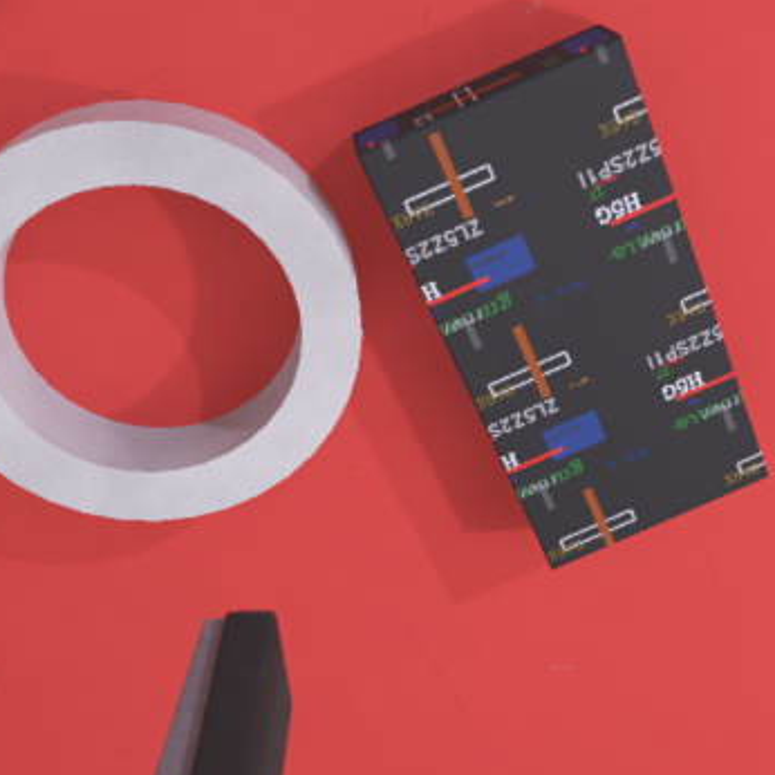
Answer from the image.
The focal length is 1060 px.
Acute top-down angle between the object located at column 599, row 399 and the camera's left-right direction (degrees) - 66 deg
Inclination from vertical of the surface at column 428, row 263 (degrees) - 90 deg
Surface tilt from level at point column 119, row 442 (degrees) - 90 deg
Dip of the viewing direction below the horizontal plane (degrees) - 64 deg
